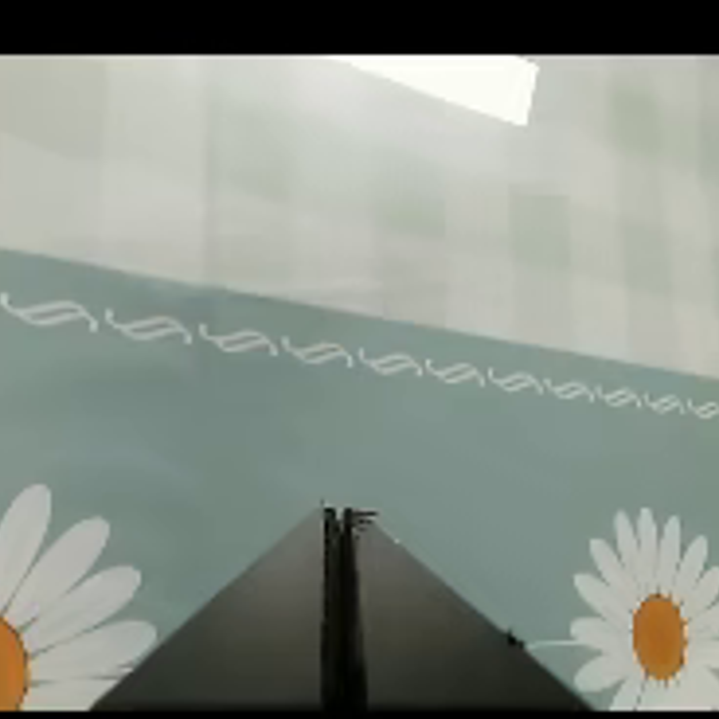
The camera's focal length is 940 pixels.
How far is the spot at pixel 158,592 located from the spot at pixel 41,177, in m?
0.146 meters

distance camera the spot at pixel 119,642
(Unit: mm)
301 millimeters

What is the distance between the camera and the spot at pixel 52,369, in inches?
12.2 inches

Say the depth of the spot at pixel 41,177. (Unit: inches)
12.7 inches

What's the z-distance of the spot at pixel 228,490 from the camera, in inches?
13.2 inches

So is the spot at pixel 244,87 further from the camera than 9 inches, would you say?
Yes

